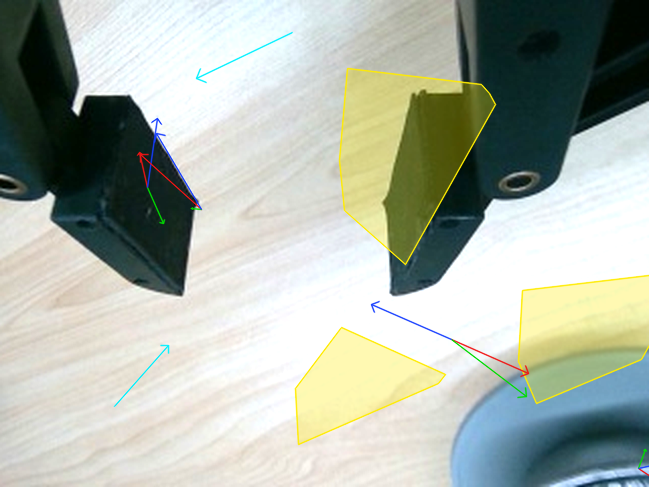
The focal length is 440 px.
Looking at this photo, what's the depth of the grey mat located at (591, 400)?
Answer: 0.203 meters
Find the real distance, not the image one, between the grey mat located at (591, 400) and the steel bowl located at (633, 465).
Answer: 0.047 meters
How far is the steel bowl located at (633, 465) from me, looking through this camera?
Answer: 0.159 meters
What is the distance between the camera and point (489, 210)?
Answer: 0.183 meters
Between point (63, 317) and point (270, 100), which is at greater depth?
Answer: Point (63, 317)
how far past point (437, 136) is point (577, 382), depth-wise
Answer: 0.121 meters
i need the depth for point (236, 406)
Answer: 0.261 meters
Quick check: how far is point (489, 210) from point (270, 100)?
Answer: 0.102 meters
